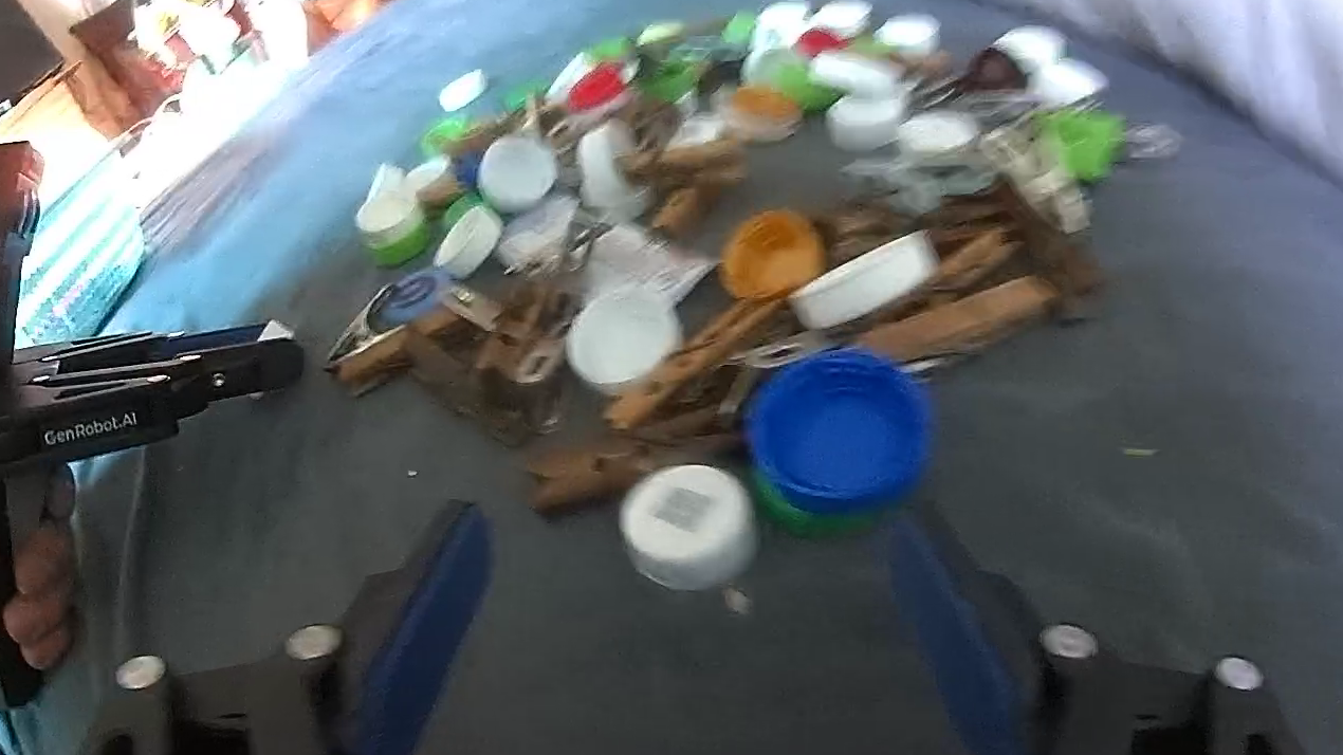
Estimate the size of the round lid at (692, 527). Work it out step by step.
Physical size ≈ 2.9 cm
Edge pixels: (624, 537), (753, 519)
Size in pixels = √((753 - 624)² + (537 - 519)²) = 130 px
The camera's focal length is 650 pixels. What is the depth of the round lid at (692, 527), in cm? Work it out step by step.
Depth = focal length · physical size / size in pixels = 650 · 2.9 / 130 = 14.5 cm
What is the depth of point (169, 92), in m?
1.231
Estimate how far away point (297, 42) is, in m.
1.437
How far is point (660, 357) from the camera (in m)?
0.187
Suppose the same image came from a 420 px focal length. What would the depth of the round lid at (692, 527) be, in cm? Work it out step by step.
Depth = focal length · physical size / size in pixels = 420 · 2.9 / 130 = 9.4 cm
